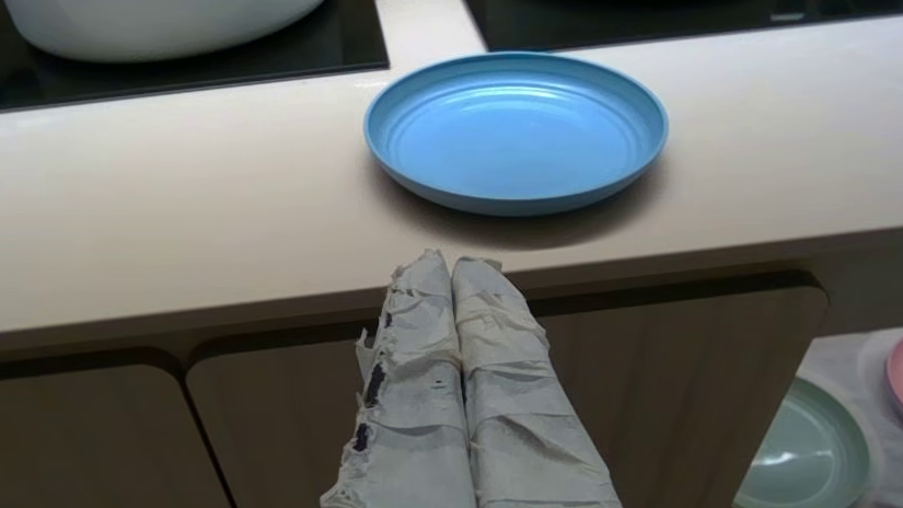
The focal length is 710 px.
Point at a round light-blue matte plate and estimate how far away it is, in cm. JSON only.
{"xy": [508, 133], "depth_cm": 50.1}
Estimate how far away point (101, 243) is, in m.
0.448
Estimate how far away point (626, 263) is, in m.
0.406
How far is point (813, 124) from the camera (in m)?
0.495
